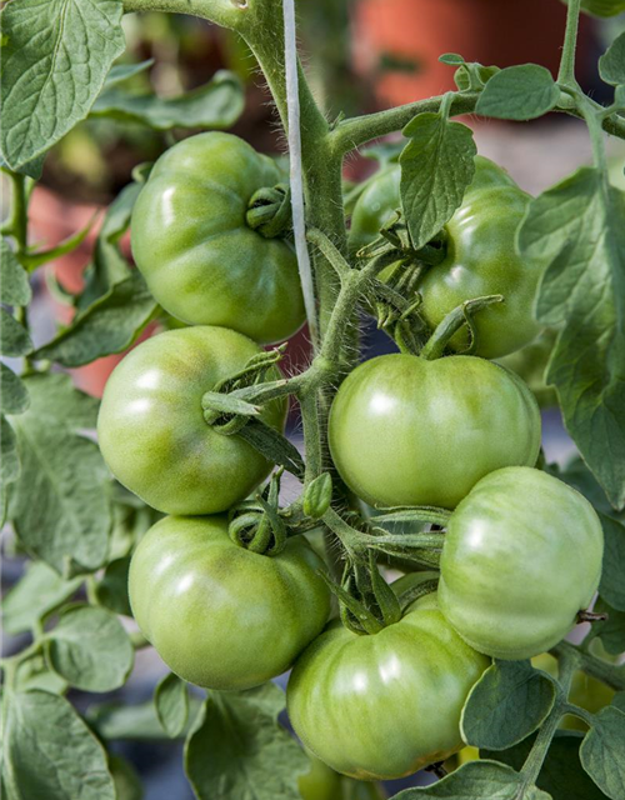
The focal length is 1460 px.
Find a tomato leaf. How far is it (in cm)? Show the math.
Pixel: (59, 479)
Endpoints: (49, 374), (69, 576)
Size in pixels = sqrt((69 - 49)**2 + (576 - 374)**2) = 203 px
Physical size ~ 8.4 cm
Depth = focal length * physical size / size in pixels = 1460 * 8.4 / 203 = 60.4 cm
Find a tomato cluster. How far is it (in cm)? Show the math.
Pixel: (374, 459)
Endpoints: (214, 134), (444, 759)
Size in pixels = sqrt((444 - 214)**2 + (759 - 134)**2) = 666 px
Physical size ~ 21.7 cm
Depth = focal length * physical size / size in pixels = 1460 * 21.7 / 666 = 47.6 cm
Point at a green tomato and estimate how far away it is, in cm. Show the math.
Pixel: (216, 240)
Endpoints: (176, 145), (259, 340)
Size in pixels = sqrt((259 - 176)**2 + (340 - 145)**2) = 212 px
Physical size ~ 7.6 cm
Depth = focal length * physical size / size in pixels = 1460 * 7.6 / 212 = 52.3 cm
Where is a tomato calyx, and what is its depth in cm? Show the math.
Pixel: (455, 325)
Endpoints: (423, 358), (503, 295)
Size in pixels = sqrt((503 - 423)**2 + (358 - 295)**2) = 102 px
Physical size ~ 3.3 cm
Depth = focal length * physical size / size in pixels = 1460 * 3.3 / 102 = 47.2 cm
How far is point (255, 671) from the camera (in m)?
0.480
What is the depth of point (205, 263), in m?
0.514
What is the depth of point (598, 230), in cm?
43.1
